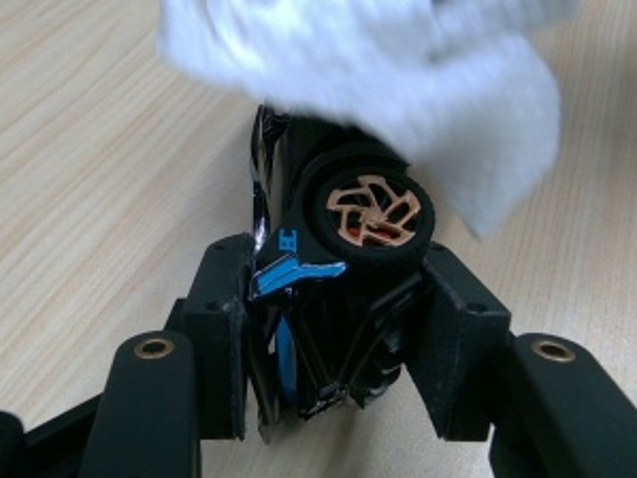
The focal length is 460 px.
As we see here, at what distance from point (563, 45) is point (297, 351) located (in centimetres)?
21.7

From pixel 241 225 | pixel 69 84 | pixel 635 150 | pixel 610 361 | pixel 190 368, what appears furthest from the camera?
pixel 69 84

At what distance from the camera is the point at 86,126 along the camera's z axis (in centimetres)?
19.2

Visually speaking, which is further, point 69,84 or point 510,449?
point 69,84

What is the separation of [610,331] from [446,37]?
0.358 ft

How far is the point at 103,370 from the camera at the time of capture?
132 millimetres

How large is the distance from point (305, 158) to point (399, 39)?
26 millimetres

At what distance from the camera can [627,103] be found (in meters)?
0.203

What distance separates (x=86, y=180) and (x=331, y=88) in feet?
0.440

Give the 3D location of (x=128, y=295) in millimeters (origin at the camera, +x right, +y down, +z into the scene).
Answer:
(-62, 18, 146)

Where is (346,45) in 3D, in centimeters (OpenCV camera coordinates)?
(0.4, -3.2, 7.7)

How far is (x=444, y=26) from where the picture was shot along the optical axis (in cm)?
7.9

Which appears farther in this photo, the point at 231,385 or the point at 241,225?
the point at 241,225

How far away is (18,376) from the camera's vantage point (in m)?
0.130

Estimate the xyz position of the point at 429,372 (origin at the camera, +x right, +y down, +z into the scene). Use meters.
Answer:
(0.019, 0.023, 0.082)

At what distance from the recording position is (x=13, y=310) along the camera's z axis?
0.142m

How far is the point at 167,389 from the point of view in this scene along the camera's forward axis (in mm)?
59

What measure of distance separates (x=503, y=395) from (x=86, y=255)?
138mm

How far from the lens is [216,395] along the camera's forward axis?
7.4cm

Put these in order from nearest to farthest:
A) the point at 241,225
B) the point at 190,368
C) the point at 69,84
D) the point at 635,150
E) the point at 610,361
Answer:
the point at 190,368, the point at 610,361, the point at 241,225, the point at 635,150, the point at 69,84

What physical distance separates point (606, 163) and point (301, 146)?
0.482 ft

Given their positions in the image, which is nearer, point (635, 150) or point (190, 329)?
point (190, 329)

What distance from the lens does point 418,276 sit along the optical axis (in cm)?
8.4
